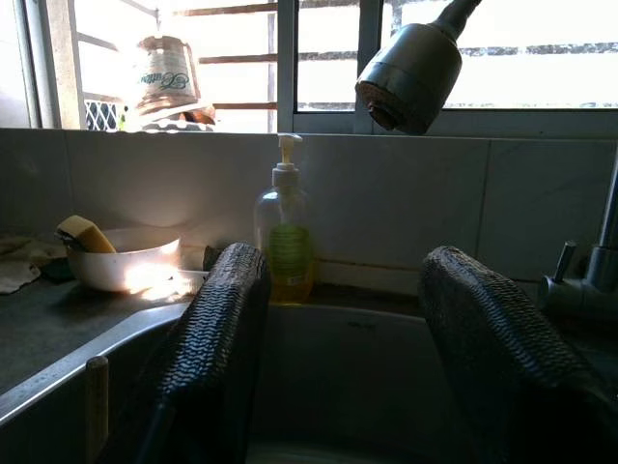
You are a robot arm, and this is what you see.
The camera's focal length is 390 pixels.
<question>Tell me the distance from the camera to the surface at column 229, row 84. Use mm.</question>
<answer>756 millimetres.</answer>
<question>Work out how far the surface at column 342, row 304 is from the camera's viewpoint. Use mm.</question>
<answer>461 millimetres.</answer>
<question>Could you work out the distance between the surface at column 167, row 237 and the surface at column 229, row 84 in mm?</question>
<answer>355 millimetres.</answer>
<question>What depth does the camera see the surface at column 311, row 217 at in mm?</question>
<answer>500 millimetres.</answer>
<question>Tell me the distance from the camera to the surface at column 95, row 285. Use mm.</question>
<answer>466 millimetres.</answer>
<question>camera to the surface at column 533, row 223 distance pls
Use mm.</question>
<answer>436 millimetres.</answer>
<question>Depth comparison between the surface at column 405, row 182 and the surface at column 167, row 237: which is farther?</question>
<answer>The surface at column 167, row 237.</answer>
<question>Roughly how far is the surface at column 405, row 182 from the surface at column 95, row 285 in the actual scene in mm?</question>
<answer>388 millimetres.</answer>
